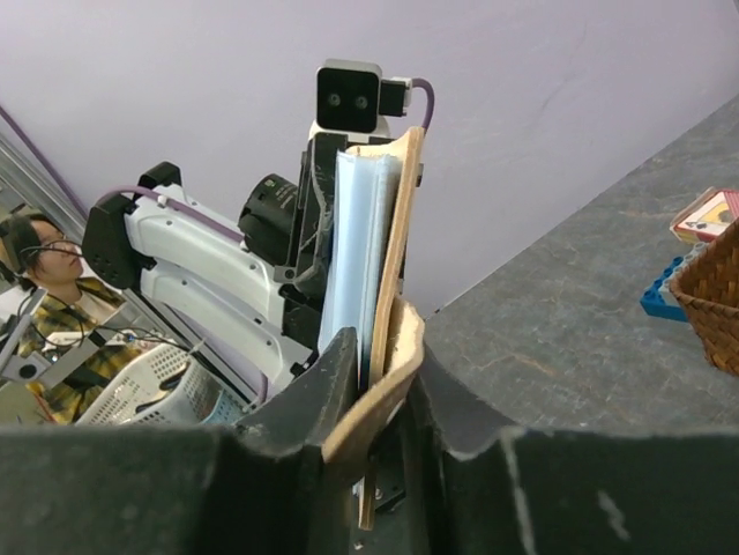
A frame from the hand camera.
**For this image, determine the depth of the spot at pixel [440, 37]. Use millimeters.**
726 mm

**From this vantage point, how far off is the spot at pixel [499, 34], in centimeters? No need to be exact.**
73 cm

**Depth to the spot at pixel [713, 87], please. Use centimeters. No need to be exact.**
76 cm

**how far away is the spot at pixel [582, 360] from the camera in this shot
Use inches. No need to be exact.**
19 in

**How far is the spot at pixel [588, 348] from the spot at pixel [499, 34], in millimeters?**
489 mm

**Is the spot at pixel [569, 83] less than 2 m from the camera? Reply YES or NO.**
YES

